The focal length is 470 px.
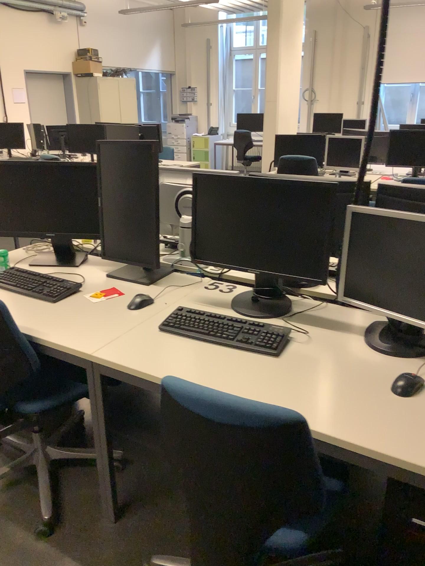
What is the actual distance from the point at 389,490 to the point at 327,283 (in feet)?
2.30

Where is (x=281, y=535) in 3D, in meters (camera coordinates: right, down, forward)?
(0.17, 0.64, 1.17)

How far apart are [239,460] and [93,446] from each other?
1.07 meters

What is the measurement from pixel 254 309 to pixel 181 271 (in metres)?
0.56

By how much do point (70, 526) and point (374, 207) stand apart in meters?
1.59

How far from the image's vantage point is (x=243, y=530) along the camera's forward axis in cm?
108

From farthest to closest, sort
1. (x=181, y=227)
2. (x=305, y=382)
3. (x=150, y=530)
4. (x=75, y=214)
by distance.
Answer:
(x=181, y=227) → (x=75, y=214) → (x=150, y=530) → (x=305, y=382)

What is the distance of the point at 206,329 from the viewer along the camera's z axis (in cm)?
167

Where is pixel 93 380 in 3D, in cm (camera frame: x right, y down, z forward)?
(-46, 40, 184)

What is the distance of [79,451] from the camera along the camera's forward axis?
2072 mm

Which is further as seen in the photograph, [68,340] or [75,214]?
[75,214]

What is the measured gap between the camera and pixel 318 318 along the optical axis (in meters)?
1.78

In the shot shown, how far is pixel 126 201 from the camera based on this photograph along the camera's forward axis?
2.14 m

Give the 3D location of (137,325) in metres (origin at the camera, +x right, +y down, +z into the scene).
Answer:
(-0.28, 0.18, 1.75)

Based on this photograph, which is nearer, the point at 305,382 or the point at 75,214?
the point at 305,382

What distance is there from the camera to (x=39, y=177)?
2.30m

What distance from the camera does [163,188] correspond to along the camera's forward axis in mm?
2426

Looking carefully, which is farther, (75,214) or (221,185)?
(75,214)

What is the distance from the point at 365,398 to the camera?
1.31 metres

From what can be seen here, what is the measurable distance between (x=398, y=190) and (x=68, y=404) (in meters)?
1.61

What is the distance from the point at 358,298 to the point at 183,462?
87cm

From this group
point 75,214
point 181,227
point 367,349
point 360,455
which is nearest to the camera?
point 360,455

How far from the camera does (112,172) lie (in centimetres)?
213
